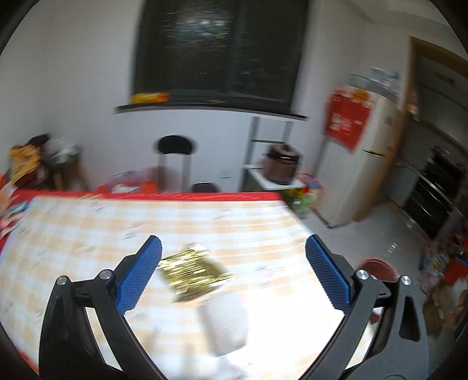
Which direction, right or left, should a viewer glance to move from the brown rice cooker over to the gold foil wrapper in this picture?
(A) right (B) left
B

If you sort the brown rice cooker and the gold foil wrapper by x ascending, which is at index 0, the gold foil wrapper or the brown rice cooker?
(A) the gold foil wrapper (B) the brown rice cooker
A

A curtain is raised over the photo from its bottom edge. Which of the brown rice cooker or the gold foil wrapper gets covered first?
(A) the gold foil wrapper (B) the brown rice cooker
A

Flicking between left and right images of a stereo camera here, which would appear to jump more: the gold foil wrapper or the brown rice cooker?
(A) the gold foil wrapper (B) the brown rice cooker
A

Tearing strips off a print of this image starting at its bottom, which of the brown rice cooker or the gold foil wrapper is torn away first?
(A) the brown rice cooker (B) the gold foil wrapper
B

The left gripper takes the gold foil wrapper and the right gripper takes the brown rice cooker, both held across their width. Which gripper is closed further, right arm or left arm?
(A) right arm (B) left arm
B

